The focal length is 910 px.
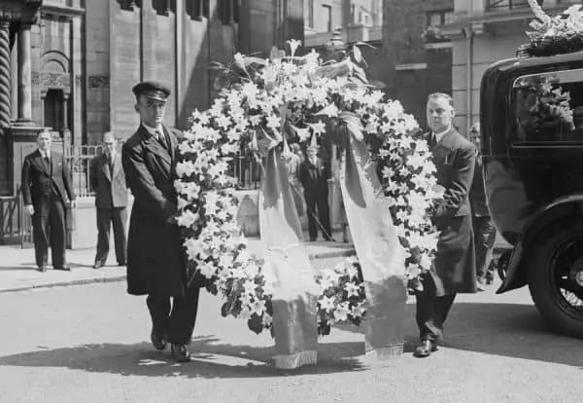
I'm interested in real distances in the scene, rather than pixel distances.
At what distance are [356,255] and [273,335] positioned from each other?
2.96 feet

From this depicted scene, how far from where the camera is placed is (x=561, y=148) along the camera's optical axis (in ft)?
27.8

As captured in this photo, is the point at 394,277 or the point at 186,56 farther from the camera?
the point at 186,56

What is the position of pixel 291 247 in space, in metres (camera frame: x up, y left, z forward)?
(-0.35, 0.00, 6.90)

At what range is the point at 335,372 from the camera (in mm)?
6730

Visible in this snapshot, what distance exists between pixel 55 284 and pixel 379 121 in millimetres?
6414

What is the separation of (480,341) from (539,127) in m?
2.19

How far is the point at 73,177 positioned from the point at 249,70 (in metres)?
11.5

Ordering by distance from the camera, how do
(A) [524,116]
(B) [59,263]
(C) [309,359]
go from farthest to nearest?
(B) [59,263]
(A) [524,116]
(C) [309,359]

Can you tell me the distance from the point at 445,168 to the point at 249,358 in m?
2.22

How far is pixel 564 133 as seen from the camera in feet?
27.9

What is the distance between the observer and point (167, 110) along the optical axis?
31688 millimetres

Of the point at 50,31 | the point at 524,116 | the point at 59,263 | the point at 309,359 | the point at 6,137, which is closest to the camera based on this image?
the point at 309,359

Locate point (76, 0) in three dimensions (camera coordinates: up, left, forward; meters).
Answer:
(6.16, 6.61, 28.03)

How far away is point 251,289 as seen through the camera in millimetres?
6711

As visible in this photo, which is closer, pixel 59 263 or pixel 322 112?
pixel 322 112

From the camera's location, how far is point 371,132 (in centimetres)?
708

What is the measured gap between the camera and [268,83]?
6883mm

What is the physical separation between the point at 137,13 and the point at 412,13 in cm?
1148

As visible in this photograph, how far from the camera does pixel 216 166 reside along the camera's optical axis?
6.81 m

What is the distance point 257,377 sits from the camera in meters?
6.61

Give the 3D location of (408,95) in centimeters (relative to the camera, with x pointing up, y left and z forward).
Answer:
(405, -450, 3506)

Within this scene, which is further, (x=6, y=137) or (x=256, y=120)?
(x=6, y=137)
